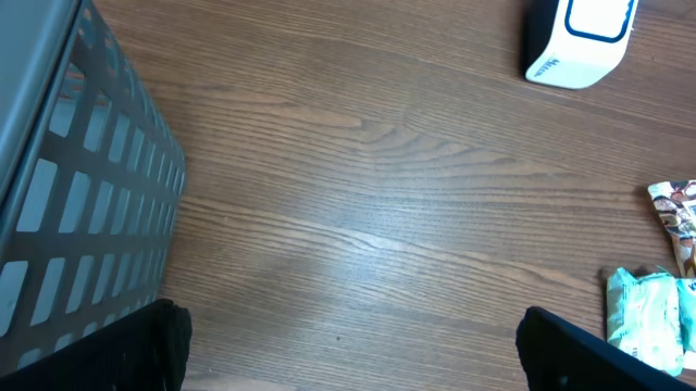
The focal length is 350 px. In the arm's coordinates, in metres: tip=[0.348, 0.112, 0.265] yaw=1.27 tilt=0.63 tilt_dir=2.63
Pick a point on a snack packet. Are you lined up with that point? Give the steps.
Snack packet: at (644, 331)
Spot straight below the gripper: (308, 272)
Gap right in the picture ≈ 0.361 m
Gap up in the picture ≈ -0.065 m
Picture right, in the arm's axes = (cos(yaw), sin(yaw)) = (cos(1.27), sin(1.27)) = (0.296, 0.955)
Picture up, in the arm's axes = (-sin(yaw), cos(yaw)) = (-0.955, 0.296)
Move = gap right * picture right + gap up * picture up = 0.361 * (0.296, 0.955) + (-0.065) * (-0.955, 0.296) = (0.169, 0.326) m
New position = tip + move = (0.348, 0.112) + (0.169, 0.326) = (0.517, 0.438) m
Distance to move = sqrt(0.169^2 + 0.326^2) = 0.367 m
Lined up (within 0.02 m)? 0.367 >= 0.02, so no
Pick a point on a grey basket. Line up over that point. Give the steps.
Grey basket: at (92, 175)
Spot straight below the gripper: (308, 272)
Gap right in the picture ≈ -0.104 m
Gap up in the picture ≈ 0.052 m
Picture right, in the arm's axes = (cos(yaw), sin(yaw)) = (cos(1.27), sin(1.27)) = (0.296, 0.955)
Picture up, in the arm's axes = (-sin(yaw), cos(yaw)) = (-0.955, 0.296)
Move = gap right * picture right + gap up * picture up = -0.104 * (0.296, 0.955) + 0.052 * (-0.955, 0.296) = (-0.080, -0.084) m
New position = tip + move = (0.348, 0.112) + (-0.080, -0.084) = (0.268, 0.028) m
Distance to move = sqrt((-0.080)^2 + (-0.084)^2) = 0.116 m
Lined up before moving (within 0.02 m)? 0.116 >= 0.02, so no
